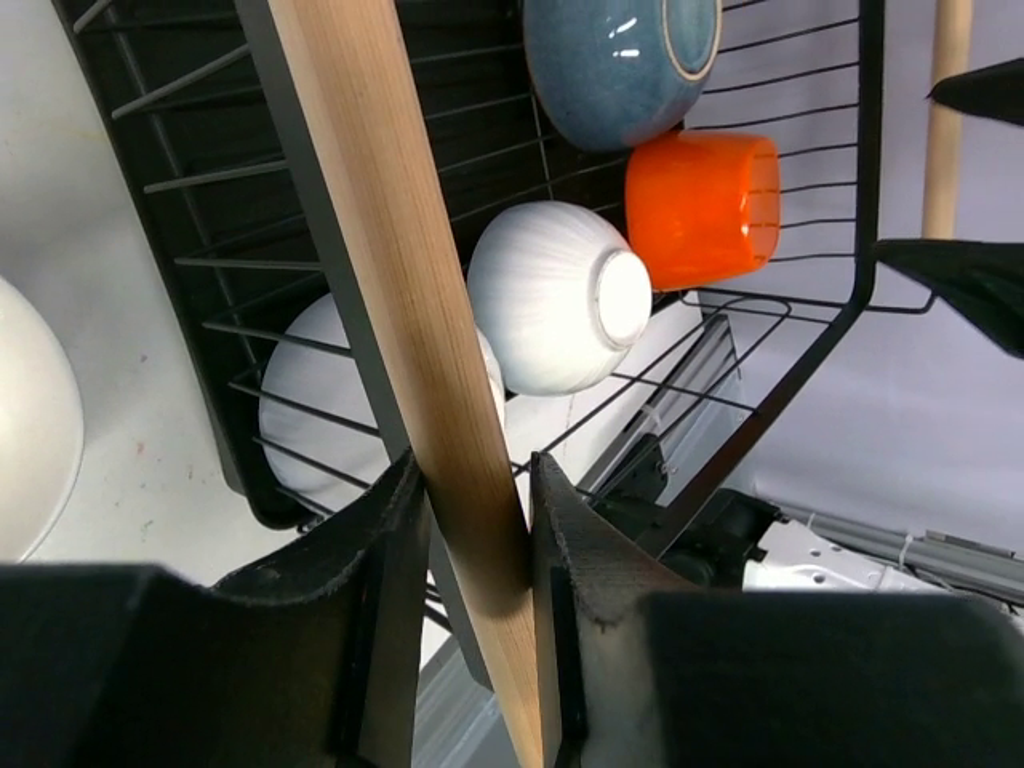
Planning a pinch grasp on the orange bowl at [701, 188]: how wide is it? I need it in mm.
103 mm
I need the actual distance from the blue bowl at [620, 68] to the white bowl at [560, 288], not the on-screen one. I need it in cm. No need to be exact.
13 cm
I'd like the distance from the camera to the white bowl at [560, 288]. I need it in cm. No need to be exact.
32 cm
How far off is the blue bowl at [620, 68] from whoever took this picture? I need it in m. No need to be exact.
0.35 m
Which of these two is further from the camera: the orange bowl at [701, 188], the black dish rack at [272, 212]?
the orange bowl
